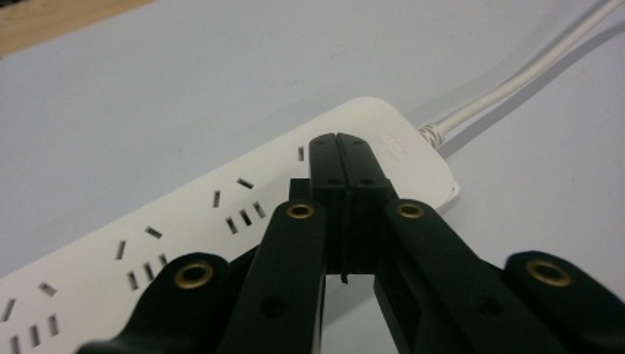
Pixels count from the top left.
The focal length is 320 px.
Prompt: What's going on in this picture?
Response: A black gripper with brass-coloured rings at its joints is held over a white power strip with a white cord, lying on a pale surface.

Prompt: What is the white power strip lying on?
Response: A pale, flat surface.

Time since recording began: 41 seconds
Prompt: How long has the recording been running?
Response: It has been running for 41 seconds.

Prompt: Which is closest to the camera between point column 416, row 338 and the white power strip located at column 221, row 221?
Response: Point column 416, row 338

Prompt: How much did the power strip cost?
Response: Can't tell from the photo.

